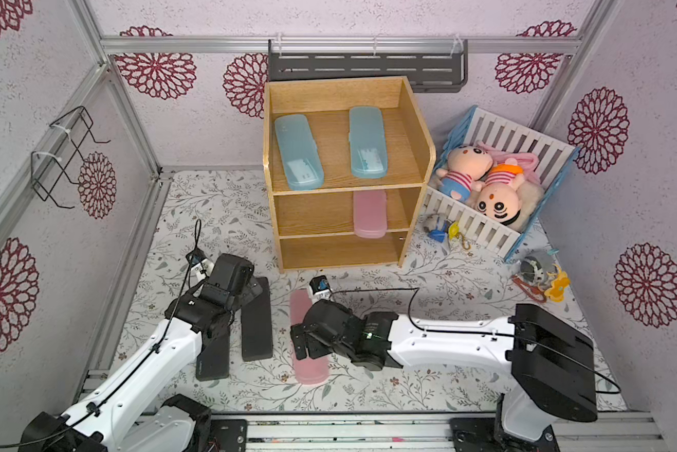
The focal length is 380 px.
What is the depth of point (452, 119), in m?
1.160
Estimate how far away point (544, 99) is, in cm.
109.3
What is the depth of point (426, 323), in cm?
55.2
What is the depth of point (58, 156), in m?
0.771
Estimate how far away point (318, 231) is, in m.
0.877
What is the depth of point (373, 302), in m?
0.949
